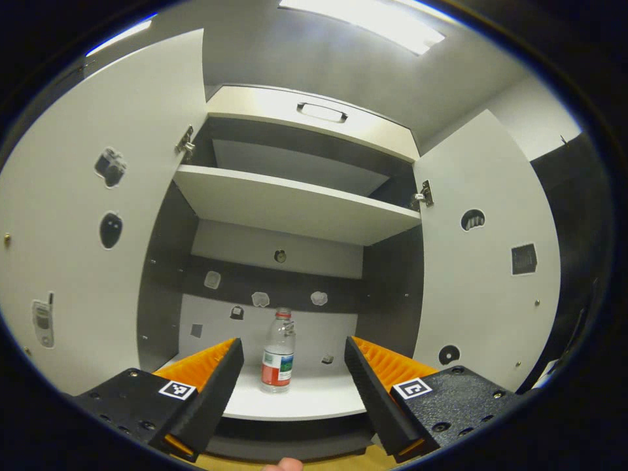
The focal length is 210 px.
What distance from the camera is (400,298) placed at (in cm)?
40.3

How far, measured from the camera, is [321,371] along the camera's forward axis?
455 mm

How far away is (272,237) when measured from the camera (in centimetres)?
52.5

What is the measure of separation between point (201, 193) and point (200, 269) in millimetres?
220

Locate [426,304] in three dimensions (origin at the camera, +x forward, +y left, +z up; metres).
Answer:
(0.320, -0.205, -0.138)

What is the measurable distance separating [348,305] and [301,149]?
1.500ft

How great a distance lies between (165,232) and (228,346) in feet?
0.90

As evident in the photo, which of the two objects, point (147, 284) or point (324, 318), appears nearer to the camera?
point (147, 284)

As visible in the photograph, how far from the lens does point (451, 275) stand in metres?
0.28

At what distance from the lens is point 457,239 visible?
0.949 ft

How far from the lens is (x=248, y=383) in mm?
340

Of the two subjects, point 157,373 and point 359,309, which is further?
point 359,309

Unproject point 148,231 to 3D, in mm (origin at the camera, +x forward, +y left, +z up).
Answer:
(219, 224, 8)

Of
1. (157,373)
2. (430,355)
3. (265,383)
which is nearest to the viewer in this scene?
(157,373)

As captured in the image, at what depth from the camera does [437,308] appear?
28.9 centimetres

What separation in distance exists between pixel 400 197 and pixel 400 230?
0.294 feet

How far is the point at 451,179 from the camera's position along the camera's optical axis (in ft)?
1.03

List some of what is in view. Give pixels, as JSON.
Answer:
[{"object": "cabinet shelf", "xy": [297, 402]}]
